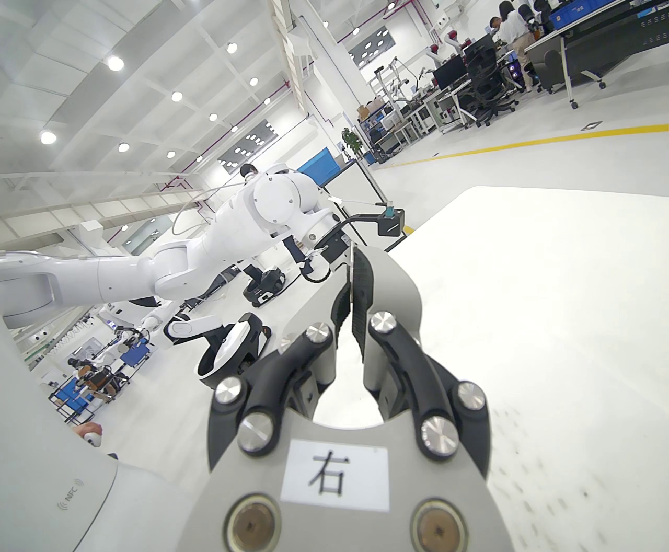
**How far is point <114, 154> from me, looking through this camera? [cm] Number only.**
467.5

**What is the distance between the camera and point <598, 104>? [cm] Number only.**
210.7

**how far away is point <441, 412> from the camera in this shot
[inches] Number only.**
2.8

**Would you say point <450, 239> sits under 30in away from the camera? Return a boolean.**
true

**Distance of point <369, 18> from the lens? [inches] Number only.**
225.0

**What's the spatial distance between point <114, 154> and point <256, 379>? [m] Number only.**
6.719

